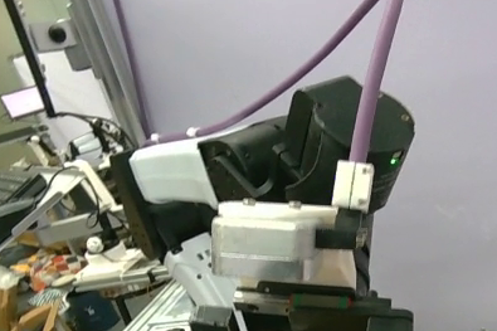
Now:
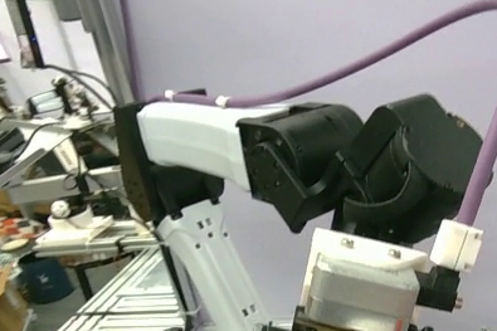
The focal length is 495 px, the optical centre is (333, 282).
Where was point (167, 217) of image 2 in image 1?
[169, 252]
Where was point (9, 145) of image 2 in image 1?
[33, 191]
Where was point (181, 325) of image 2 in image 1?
out of view
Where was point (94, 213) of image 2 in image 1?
[126, 246]
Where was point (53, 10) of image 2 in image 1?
[66, 62]
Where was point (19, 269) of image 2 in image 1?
[68, 304]
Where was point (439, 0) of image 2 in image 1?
[429, 11]
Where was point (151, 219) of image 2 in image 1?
[156, 256]
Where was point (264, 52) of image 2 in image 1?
[264, 79]
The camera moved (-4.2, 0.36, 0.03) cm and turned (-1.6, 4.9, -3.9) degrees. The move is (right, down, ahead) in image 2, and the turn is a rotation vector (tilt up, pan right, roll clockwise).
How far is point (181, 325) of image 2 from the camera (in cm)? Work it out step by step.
Match in image 1: out of view, so can't triangulate
Estimated depth: about 93.5 cm
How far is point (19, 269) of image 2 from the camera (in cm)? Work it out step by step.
Match in image 1: (68, 304)
Lens distortion: small
Corrected for the turn = (68, 304) rotated by (1.6, -4.9, 3.9) degrees = (10, 270)
Parallax in x = 10 - 19 = -9 px, too small to triangulate
Estimated depth: about 276.7 cm
